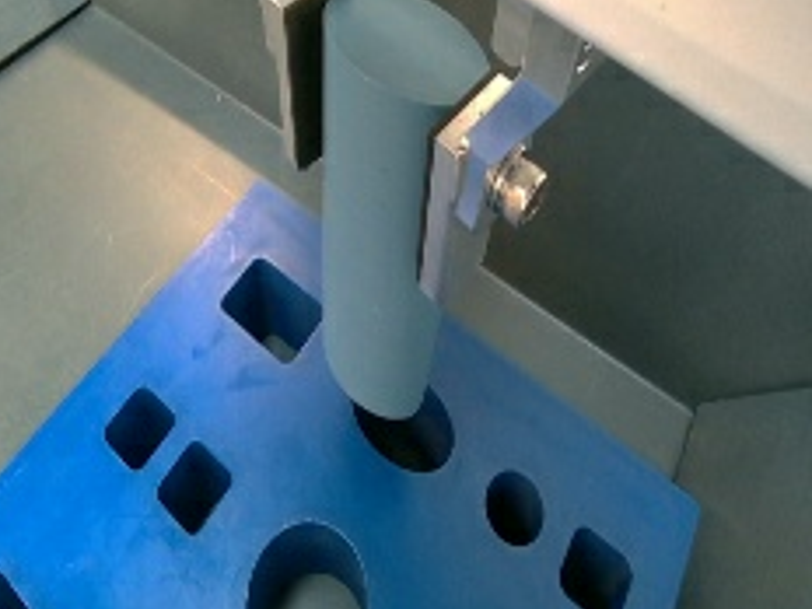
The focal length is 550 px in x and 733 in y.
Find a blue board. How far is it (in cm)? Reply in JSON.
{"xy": [519, 572], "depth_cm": 19.9}
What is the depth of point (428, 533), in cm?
20.5
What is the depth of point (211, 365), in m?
0.238
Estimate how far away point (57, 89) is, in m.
0.402
